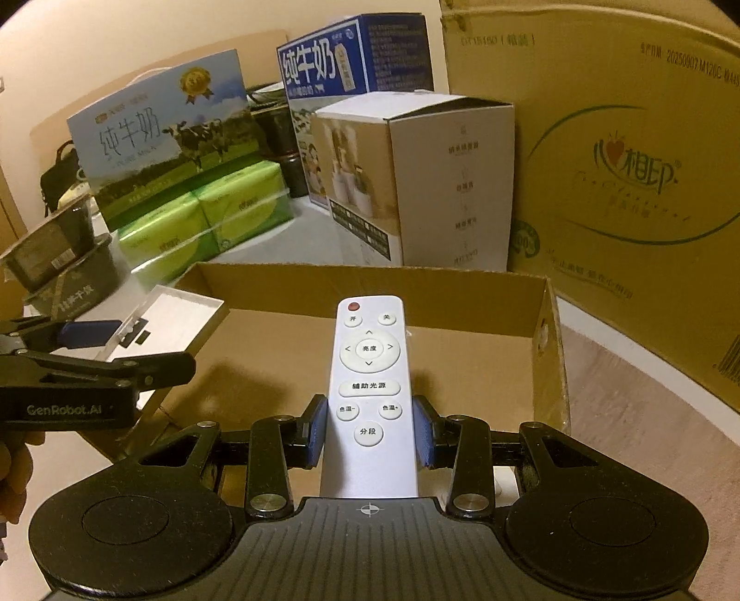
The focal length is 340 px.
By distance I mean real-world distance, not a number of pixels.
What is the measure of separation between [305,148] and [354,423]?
18.71 inches

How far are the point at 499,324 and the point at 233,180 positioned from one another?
0.41m

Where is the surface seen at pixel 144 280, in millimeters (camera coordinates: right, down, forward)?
(-321, -56, 415)

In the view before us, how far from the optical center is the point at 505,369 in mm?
258

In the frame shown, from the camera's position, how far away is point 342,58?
0.30 m

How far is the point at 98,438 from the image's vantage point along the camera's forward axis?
17.0 centimetres

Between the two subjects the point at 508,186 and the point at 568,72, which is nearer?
the point at 568,72

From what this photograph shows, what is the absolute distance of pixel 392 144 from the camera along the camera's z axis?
204 millimetres

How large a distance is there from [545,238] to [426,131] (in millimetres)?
161

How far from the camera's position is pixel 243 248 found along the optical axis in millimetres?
474

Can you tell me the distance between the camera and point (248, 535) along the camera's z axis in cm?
4.8

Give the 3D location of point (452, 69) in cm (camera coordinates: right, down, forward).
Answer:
(8.0, -24.5, 26.5)

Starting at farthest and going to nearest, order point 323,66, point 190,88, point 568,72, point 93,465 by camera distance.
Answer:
point 190,88 > point 323,66 > point 93,465 > point 568,72

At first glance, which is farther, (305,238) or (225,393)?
(305,238)

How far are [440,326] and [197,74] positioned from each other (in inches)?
18.86

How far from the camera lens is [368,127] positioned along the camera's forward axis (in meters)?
0.21

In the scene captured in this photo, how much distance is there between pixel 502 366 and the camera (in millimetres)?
261

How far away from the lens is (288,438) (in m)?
0.10

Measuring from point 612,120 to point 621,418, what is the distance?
22.3 cm

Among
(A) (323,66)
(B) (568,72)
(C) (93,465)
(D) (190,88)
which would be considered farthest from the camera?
(D) (190,88)

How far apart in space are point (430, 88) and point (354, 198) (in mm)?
190

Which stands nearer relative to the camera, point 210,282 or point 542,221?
point 542,221

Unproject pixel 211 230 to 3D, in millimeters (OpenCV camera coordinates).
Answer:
(-229, -128, 447)
